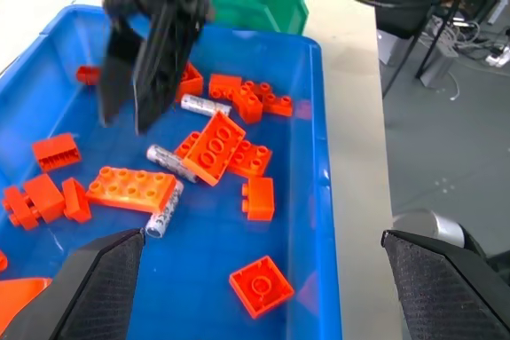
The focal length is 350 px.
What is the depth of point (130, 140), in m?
0.29
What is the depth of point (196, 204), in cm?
26.4
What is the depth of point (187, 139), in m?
0.29
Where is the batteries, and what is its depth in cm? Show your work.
Location: (164, 159)
Edges: (147, 149), (196, 176)
Size in pixels = √((196 − 147)² + (176 − 149)²) = 56 px
True size ≈ 4.5 cm
Distance from the camera = focal length × true size ÷ size in pixels = 350 × 4.5 ÷ 56 = 28.1 cm
